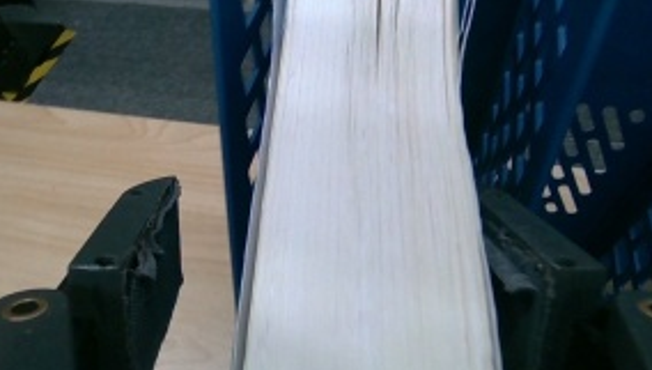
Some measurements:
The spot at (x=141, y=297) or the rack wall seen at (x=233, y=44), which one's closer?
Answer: The closer one is the spot at (x=141, y=297).
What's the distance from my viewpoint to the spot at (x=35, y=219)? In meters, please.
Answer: Roughly 0.369 meters from the viewpoint.
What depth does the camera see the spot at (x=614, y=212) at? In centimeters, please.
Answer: It's roughly 28.1 centimeters from the lens.
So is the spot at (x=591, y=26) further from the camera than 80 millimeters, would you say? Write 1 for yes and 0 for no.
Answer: 1
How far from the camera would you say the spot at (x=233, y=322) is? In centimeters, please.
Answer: Looks like 31.9 centimeters.
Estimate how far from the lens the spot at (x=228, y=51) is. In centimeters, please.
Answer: Somewhere near 12.6 centimeters.
